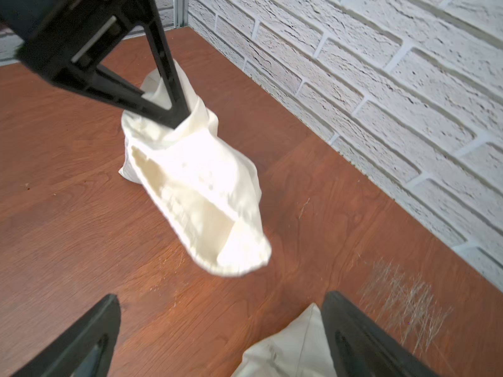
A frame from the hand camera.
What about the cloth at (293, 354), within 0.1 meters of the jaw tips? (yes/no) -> no
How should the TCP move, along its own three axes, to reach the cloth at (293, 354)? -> 0.079 meters to the right; 0.180 meters down; 0.073 meters forward
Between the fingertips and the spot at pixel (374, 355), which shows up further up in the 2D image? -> the fingertips
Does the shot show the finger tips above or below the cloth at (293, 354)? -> above
